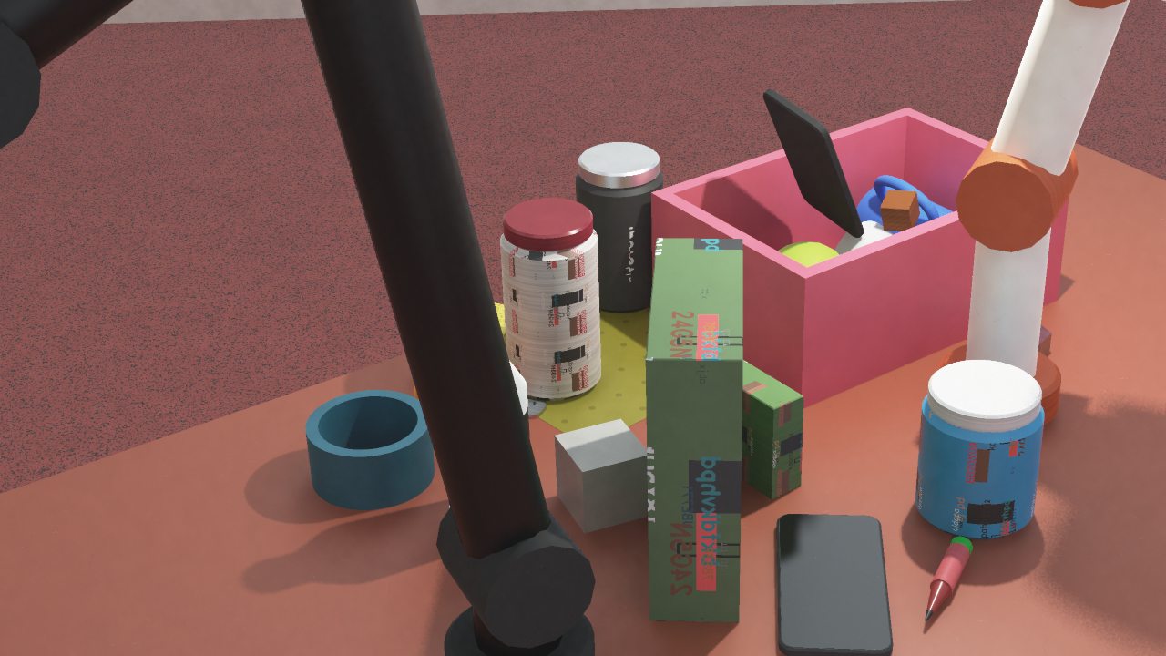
The picture puts the cube at (899, 210) at a depth of 157 centimeters.
The overall length of the box at (695, 429) works out to 26 centimeters.
The span of the box at (695, 429) from edge to edge is 6 centimeters.
